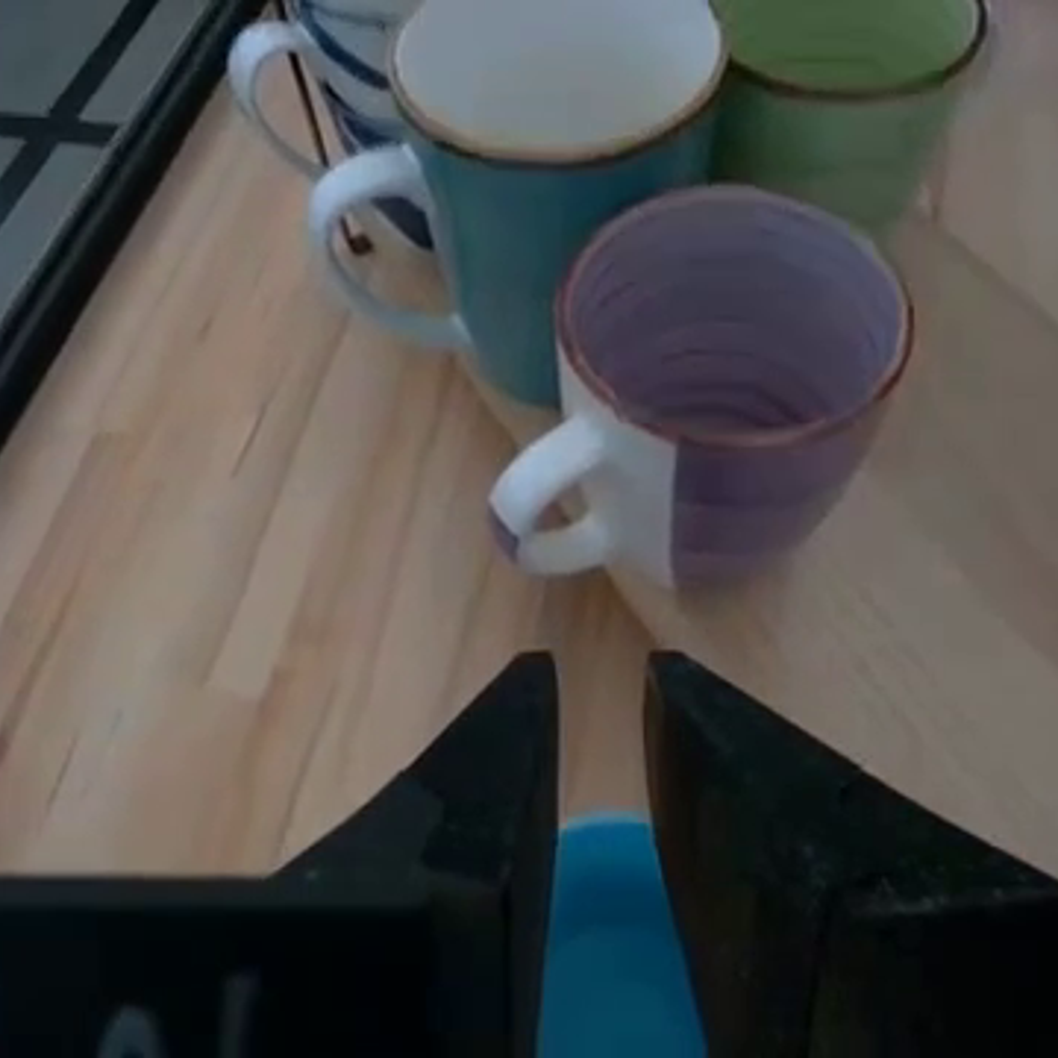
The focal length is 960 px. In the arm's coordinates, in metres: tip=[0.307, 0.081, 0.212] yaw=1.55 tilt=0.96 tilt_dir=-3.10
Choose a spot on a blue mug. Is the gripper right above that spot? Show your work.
Blue mug: at (609, 927)
Going straight down, the gripper lands at: (622, 1004)
Error right in the image ≈ -0.002 m
Error up in the image ≈ 0.021 m
Image right, in the arm's axes = (cos(yaw), sin(yaw)) = (cos(1.55), sin(1.55)) = (0.021, 1.000)
Image up, in the arm's axes = (-sin(yaw), cos(yaw)) = (-1.000, 0.021)
Move = error right · image right + error up · image up = -0.002 · (0.021, 1.000) + 0.021 · (-1.000, 0.021) = (-0.021, -0.002) m
New position = tip + move = (0.307, 0.081) + (-0.021, -0.002) = (0.286, 0.079) m
Distance to move = √((-0.021)² + (-0.002)²) = 0.021 m
Lined up (within 0.02 m)? 0.021 ≥ 0.02, so no
